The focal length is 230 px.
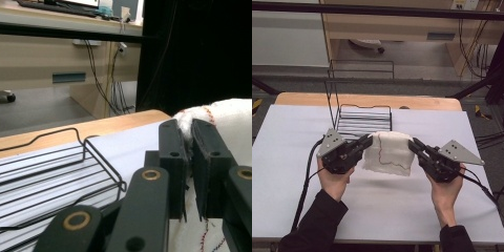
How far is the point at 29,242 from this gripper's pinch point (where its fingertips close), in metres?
0.235

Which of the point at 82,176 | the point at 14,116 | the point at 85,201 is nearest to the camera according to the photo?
the point at 85,201

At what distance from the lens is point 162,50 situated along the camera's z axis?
136.1 cm

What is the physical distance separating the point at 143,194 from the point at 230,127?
3.19 inches

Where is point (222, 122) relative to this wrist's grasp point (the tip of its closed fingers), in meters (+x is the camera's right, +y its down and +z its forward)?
(0.024, -0.009, 0.004)

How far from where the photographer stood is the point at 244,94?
3.765 feet

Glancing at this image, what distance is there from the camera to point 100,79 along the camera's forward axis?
63.57 inches

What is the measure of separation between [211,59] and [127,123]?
982 mm

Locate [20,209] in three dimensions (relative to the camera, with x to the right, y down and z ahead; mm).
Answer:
(-129, 103, 304)

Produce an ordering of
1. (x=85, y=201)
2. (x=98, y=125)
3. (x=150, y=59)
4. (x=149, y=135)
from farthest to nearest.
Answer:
1. (x=150, y=59)
2. (x=98, y=125)
3. (x=149, y=135)
4. (x=85, y=201)

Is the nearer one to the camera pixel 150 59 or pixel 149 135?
pixel 149 135

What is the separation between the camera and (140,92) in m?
1.544

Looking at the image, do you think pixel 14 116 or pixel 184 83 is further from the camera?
pixel 14 116

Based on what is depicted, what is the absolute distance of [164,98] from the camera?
1.514 m

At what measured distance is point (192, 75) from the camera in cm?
146.8

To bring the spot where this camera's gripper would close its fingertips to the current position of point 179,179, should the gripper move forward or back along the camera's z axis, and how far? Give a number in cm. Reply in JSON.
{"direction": "back", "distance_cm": 3.2}

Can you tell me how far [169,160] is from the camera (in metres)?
0.079

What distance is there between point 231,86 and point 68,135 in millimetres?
1038

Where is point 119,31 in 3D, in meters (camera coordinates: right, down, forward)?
(-0.041, -0.631, 1.532)

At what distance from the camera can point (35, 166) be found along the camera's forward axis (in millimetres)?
378

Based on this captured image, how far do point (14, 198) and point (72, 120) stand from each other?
150.9cm

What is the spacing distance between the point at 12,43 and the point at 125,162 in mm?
1148

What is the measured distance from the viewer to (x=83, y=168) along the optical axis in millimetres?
383

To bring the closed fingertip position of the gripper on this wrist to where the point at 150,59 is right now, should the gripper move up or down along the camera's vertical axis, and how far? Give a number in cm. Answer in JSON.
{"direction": "up", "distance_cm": 42.4}

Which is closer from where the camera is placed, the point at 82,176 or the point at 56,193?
the point at 56,193

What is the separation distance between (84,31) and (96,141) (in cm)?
78.8

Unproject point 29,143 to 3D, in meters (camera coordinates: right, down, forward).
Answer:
(-0.180, 0.033, 0.467)
